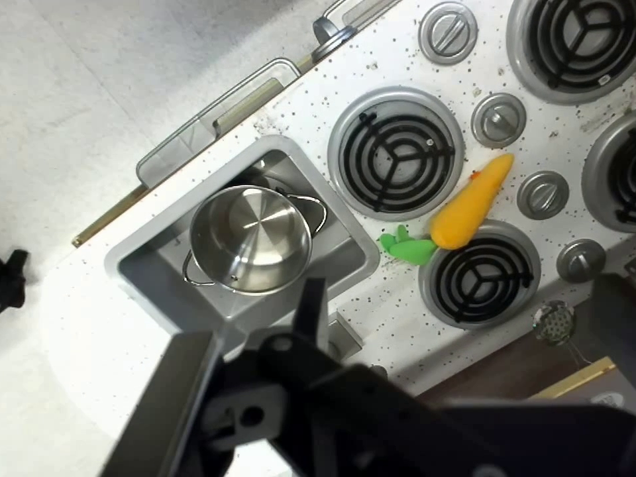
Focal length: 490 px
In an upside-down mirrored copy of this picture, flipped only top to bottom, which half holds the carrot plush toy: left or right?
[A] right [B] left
A
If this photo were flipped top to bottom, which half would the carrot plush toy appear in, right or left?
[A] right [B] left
A
